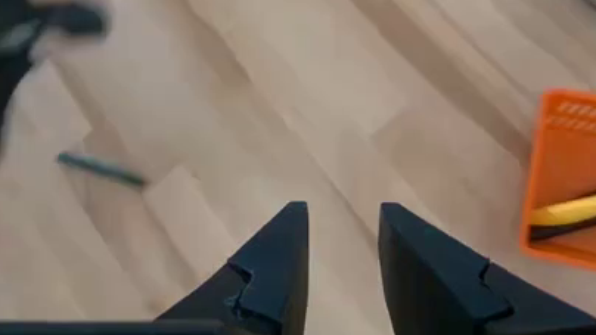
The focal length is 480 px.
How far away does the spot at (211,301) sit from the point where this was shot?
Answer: 6.4 cm
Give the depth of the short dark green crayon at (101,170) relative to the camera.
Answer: 42.4 cm
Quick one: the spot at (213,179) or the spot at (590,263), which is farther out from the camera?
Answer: the spot at (213,179)
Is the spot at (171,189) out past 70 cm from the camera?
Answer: no
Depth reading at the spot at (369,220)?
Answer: 38.0 cm
